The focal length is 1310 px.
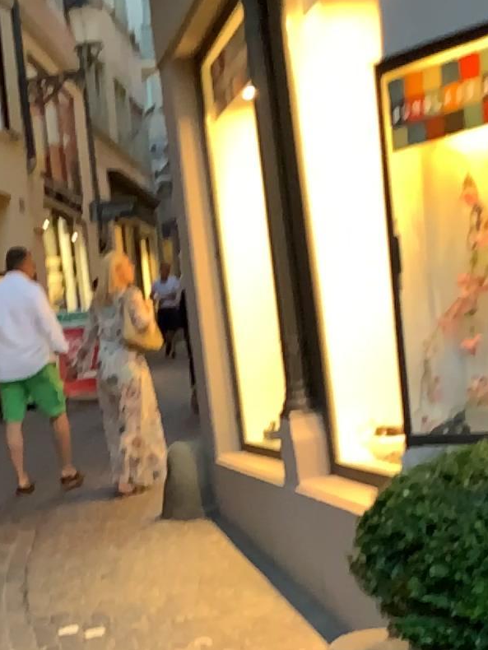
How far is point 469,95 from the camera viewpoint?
3.21 metres

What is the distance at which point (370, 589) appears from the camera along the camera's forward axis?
2.66 meters

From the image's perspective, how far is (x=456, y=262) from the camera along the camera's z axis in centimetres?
346

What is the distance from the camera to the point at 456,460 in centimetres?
274
